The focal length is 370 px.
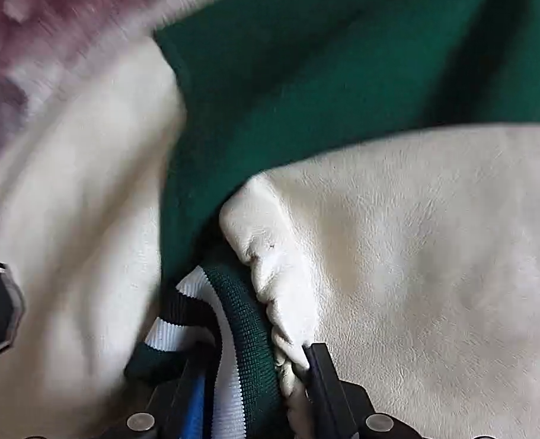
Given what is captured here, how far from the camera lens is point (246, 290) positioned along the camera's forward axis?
10.1 cm

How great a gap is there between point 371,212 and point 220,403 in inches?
3.15

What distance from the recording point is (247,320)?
3.72 inches

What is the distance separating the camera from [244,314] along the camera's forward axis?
0.095 meters

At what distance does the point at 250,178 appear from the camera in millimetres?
130

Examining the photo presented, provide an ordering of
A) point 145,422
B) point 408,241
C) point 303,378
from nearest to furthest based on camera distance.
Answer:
point 145,422, point 303,378, point 408,241

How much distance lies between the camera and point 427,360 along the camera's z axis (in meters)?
0.112

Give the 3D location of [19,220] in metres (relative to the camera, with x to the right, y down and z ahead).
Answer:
(-0.125, -0.003, 0.153)

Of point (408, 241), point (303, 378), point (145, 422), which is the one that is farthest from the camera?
point (408, 241)

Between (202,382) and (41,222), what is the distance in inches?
4.84

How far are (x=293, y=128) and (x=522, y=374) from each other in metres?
0.132

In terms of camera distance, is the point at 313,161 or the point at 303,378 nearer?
the point at 303,378

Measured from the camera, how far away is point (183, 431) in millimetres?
64

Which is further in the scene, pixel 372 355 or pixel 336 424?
pixel 372 355

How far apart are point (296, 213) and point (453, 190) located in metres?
0.061

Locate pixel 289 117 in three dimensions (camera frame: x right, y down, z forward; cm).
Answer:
(0.8, -3.9, 13.4)

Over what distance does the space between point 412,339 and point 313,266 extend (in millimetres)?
44

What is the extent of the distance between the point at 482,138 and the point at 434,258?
0.057m

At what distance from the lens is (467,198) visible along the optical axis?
0.124 meters

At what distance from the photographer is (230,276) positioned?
0.103 meters

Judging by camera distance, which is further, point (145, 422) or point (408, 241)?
point (408, 241)

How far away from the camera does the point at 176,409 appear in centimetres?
6.9

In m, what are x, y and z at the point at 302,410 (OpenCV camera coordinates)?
(0.009, 0.049, 0.085)
